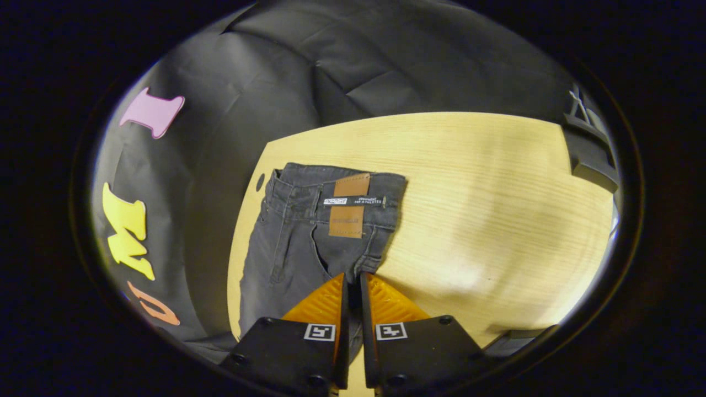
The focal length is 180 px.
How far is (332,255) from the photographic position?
160 mm

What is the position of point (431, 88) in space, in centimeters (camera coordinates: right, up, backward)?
(32.4, 54.5, -53.7)

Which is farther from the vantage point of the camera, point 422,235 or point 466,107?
point 466,107

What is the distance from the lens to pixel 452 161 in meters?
0.118

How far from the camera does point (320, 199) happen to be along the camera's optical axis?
0.193 meters

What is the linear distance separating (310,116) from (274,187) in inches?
18.03

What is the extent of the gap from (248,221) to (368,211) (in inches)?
16.69

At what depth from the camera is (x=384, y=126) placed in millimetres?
177

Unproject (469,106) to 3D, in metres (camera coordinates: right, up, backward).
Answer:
(0.511, 0.486, -0.538)

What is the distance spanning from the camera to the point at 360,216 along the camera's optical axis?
0.148 meters

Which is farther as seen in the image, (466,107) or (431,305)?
(466,107)

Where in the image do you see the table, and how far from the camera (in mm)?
(485,182), 97 mm

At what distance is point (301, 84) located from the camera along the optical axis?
491 mm

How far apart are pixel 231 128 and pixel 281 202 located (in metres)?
0.462

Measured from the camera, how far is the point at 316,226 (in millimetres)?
183

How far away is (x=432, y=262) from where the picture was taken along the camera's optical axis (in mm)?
110

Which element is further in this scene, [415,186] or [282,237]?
[282,237]

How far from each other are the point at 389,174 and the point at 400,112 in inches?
28.84
